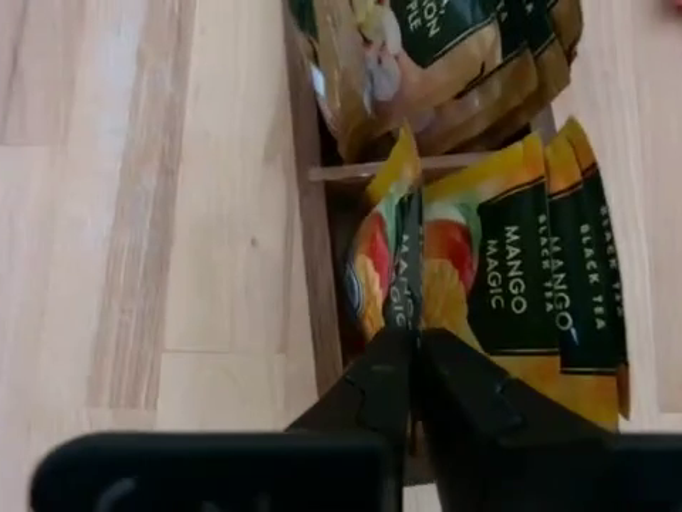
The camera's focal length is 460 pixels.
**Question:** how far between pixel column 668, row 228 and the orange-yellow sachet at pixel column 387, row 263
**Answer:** 13.6 centimeters

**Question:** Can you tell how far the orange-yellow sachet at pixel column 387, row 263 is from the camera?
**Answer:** 10.5 centimeters

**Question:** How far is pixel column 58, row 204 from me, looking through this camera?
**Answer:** 18.9 centimeters

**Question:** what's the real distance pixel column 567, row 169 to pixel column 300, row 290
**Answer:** 10.6 centimeters

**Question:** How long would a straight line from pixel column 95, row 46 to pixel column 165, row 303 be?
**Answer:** 11.5 centimeters

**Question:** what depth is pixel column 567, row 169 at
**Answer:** 10.2 centimeters

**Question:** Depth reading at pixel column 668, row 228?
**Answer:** 17.1 centimeters

